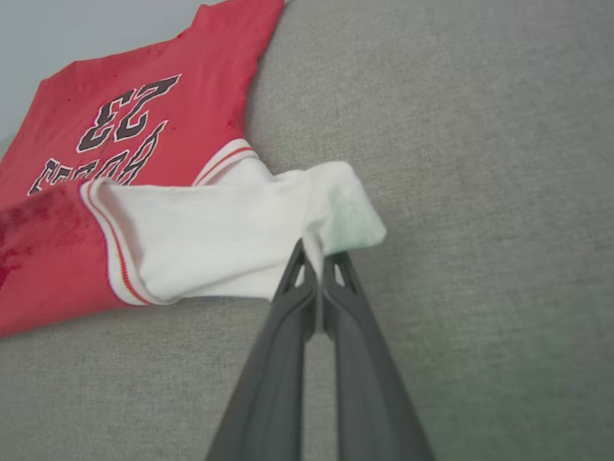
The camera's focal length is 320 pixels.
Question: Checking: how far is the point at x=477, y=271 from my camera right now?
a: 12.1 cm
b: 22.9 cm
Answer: a

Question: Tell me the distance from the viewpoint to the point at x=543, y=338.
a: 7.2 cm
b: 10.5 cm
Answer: b

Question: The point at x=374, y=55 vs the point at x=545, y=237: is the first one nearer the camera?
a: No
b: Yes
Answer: a

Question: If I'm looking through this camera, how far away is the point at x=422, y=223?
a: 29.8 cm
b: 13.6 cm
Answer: b

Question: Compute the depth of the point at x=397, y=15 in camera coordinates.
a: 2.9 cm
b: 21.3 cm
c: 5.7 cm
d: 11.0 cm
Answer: b

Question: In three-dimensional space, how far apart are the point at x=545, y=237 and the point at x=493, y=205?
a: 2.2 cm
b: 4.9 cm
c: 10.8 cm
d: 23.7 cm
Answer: a

